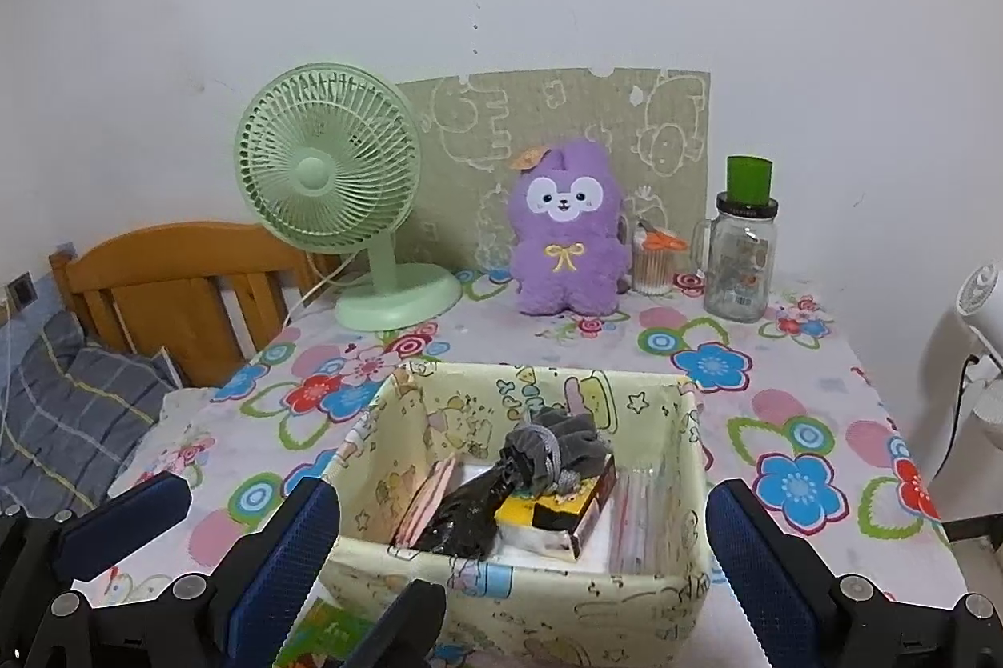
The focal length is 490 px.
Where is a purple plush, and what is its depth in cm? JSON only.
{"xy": [571, 258], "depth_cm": 55.3}
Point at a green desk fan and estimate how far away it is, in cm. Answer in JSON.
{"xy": [326, 138], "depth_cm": 43.2}
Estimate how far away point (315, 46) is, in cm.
58.0
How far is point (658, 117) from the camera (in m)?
0.57
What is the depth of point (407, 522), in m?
0.31
